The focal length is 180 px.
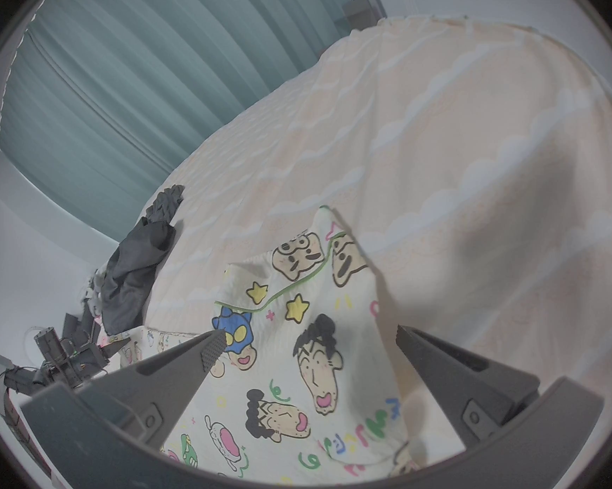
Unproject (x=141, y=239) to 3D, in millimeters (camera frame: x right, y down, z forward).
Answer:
(-355, -9, 309)

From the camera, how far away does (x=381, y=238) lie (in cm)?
12.3

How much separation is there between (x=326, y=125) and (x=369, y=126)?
0.099 m

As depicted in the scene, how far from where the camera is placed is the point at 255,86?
2.899ft

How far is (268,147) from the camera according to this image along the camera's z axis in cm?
33.4

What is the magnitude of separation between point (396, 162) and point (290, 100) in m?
0.501

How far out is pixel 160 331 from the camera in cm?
23.6

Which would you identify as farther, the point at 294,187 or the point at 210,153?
the point at 210,153

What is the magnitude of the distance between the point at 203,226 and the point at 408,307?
1.138ft

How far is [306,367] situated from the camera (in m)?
0.114

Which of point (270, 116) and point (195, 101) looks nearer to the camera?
point (270, 116)

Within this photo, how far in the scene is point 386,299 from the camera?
0.106m

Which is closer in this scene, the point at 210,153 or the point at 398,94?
the point at 398,94

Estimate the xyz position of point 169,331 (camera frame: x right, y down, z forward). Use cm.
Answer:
(-20.8, 13.4, 22.1)

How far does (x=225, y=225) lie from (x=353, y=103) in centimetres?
24.9

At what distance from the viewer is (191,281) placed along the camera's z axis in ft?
0.822

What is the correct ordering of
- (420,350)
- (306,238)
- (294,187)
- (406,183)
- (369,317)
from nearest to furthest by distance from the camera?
(420,350) < (369,317) < (406,183) < (306,238) < (294,187)

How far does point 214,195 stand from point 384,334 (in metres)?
0.393

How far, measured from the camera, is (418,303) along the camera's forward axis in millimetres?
90

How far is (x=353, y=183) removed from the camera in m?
0.161

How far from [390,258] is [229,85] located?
4.417 ft

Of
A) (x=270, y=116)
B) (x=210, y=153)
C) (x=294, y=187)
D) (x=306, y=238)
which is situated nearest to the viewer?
(x=306, y=238)

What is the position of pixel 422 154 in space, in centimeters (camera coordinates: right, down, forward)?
(8.0, -6.2, 10.4)
